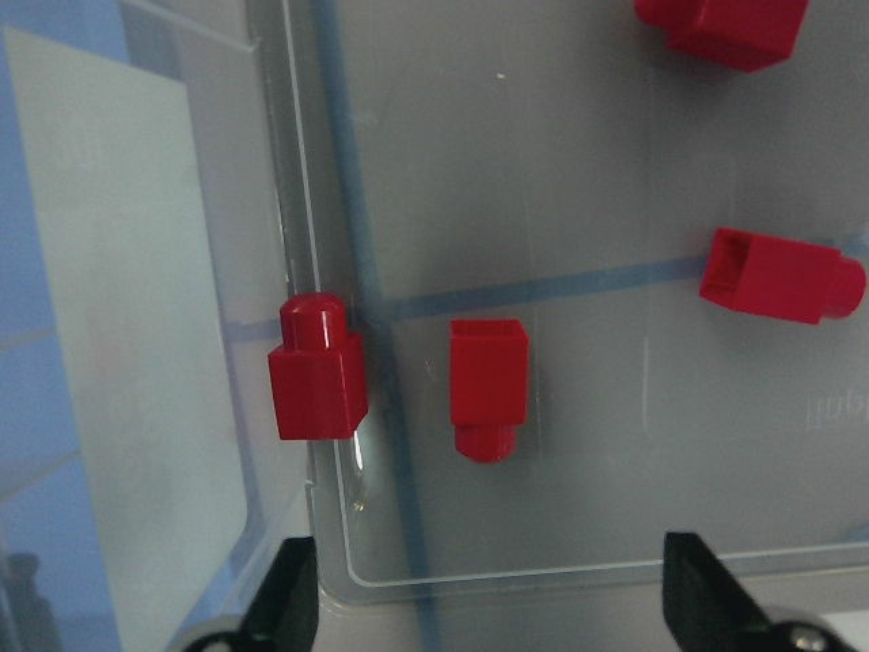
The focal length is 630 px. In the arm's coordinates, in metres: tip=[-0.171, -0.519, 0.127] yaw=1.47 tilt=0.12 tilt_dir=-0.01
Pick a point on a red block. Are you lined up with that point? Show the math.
Red block: at (318, 367)
Going straight down, the gripper lands at: (466, 419)
Error right in the image ≈ -0.059 m
Error up in the image ≈ 0.022 m
Image right, in the arm's axes = (cos(yaw), sin(yaw)) = (cos(1.47), sin(1.47)) = (0.101, 0.995)
Image up, in the arm's axes = (-sin(yaw), cos(yaw)) = (-0.995, 0.101)
Move = error right * image right + error up * image up = -0.059 * (0.101, 0.995) + 0.022 * (-0.995, 0.101) = (-0.028, -0.056) m
Target = tip + move = (-0.171, -0.519) + (-0.028, -0.056) = (-0.199, -0.575) m
Distance to move = sqrt((-0.028)^2 + (-0.056)^2) = 0.063 m
Lined up (within 0.02 m)? 0.063 >= 0.02, so no
